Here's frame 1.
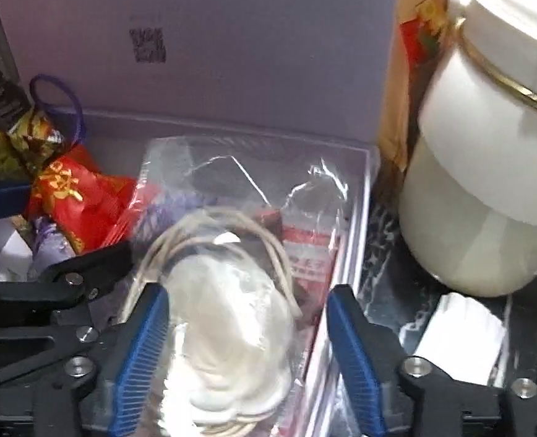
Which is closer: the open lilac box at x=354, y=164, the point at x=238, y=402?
point at x=238, y=402
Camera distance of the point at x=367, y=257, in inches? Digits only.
8.0
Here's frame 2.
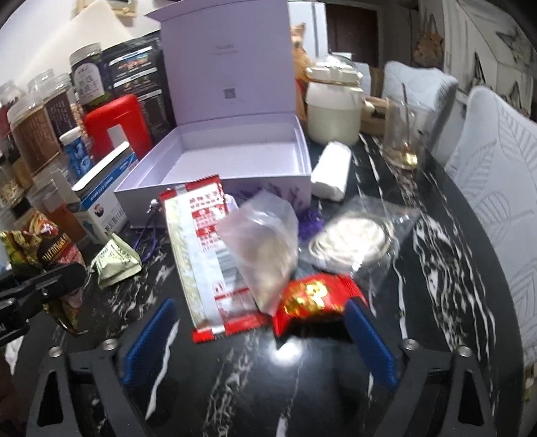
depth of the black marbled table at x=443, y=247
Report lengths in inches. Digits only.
7.4
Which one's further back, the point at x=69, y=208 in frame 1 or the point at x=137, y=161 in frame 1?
point at x=137, y=161 in frame 1
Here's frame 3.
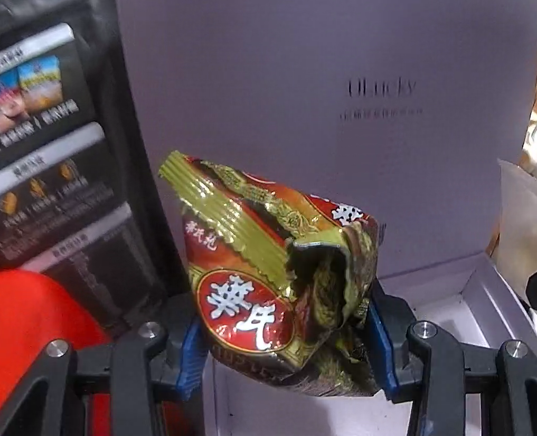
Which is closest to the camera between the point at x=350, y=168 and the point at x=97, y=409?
point at x=97, y=409
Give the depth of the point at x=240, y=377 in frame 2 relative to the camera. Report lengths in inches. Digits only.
4.8
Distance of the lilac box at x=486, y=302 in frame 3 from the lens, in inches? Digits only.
8.4
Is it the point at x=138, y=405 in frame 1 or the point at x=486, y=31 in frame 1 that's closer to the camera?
point at x=138, y=405 in frame 1
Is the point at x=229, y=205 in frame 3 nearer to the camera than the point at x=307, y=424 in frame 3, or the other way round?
point at x=229, y=205 in frame 3
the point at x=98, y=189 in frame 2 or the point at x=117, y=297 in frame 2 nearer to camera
point at x=117, y=297 in frame 2
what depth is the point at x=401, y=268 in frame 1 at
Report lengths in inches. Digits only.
7.8
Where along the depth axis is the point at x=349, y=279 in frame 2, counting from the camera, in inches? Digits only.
6.1
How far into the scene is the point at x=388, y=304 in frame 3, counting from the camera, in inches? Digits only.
3.5
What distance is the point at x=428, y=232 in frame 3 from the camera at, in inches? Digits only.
7.5
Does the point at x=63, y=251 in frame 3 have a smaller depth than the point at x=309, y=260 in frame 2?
Yes
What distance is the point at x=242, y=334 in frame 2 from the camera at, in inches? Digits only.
5.7
